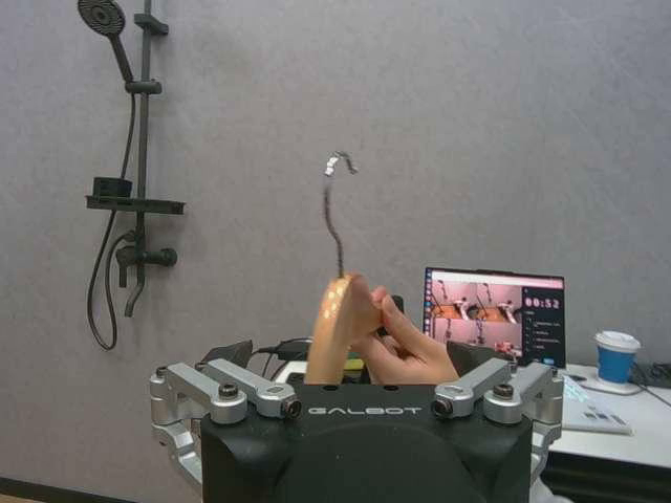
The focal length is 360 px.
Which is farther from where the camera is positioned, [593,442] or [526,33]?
[526,33]

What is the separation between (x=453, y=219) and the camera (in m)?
1.095

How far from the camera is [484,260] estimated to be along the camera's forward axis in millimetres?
1089

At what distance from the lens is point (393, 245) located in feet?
3.682

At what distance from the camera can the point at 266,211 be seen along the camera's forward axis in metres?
1.170

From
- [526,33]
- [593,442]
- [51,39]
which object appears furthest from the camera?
[51,39]

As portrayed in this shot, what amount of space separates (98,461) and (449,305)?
53.90 inches

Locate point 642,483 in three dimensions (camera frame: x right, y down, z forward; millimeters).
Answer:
(505, 409, 614)

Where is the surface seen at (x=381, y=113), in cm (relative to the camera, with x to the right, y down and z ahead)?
(13.6, -37.5, 110.7)

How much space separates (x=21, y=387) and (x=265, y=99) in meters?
1.373

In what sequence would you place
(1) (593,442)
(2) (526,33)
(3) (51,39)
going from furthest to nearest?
(3) (51,39) → (2) (526,33) → (1) (593,442)

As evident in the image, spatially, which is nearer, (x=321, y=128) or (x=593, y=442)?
(x=593, y=442)

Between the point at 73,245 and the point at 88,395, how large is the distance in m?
0.540

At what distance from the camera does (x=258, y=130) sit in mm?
1160

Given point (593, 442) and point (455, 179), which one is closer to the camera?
point (593, 442)

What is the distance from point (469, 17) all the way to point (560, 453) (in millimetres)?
1103

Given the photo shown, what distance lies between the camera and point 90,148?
123.9cm

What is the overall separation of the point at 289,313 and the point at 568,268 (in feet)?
2.777

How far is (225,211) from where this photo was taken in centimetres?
118.8

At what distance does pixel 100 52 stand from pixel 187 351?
104.8 centimetres

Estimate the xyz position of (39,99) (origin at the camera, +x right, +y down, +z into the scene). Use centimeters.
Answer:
(-103.0, -48.0, 125.5)

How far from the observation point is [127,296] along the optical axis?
4.092ft

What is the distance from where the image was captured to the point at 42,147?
1.264 metres
